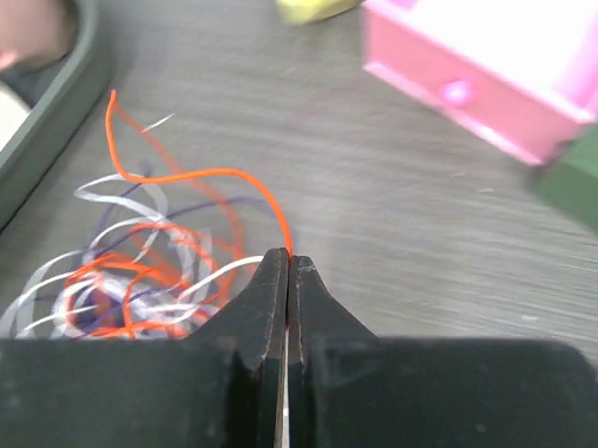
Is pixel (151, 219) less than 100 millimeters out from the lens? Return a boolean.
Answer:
False
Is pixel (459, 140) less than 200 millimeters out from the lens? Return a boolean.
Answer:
False
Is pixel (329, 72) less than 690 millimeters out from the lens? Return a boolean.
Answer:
True
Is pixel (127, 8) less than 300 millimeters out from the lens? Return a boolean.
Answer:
False
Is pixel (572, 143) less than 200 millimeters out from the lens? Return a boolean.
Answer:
False
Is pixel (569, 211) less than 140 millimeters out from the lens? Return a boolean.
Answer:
False
